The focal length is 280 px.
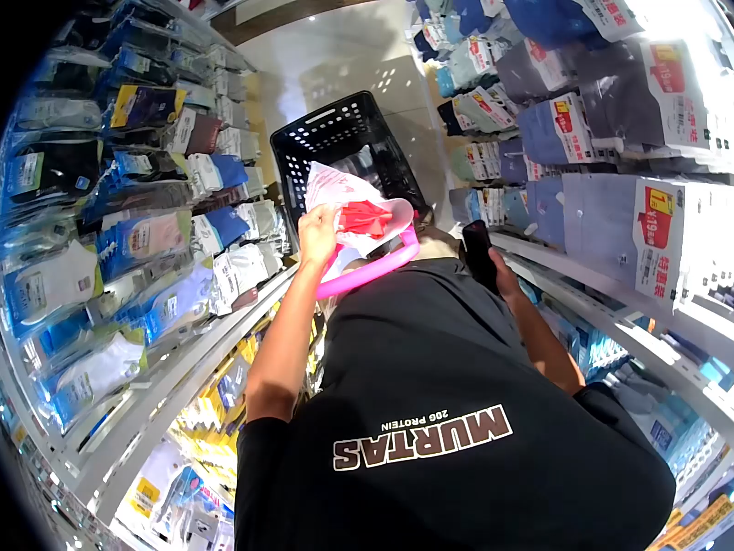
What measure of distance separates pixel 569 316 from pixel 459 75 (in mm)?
706

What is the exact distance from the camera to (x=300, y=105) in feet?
4.228

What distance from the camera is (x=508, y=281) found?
0.509m

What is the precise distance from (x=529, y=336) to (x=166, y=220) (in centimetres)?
77.4

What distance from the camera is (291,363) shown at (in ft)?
1.278

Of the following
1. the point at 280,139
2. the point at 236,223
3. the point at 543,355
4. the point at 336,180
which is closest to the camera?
the point at 543,355

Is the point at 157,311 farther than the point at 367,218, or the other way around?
the point at 367,218

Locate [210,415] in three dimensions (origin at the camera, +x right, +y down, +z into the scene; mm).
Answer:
(-367, 302, 504)

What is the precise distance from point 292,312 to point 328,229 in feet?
0.495

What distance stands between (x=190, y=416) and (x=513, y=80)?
3.385ft

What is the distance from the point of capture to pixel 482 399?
0.661 ft

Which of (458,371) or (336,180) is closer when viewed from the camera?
(458,371)

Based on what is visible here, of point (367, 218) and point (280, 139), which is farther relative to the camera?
point (280, 139)

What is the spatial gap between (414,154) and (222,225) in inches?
40.37

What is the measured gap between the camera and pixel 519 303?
0.479 m

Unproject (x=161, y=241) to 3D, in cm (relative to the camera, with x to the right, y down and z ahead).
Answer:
(-44.9, -8.0, 48.5)

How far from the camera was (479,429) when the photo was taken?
178 mm

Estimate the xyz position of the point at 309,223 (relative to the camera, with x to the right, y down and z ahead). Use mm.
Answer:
(-97, -86, 460)

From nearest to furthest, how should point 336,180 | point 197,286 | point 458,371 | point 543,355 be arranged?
point 458,371 → point 543,355 → point 197,286 → point 336,180

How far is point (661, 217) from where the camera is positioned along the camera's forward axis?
149mm

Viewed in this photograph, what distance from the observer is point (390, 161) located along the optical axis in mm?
1301

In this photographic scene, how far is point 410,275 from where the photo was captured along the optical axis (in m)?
0.446

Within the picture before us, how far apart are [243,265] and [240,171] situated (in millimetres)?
291
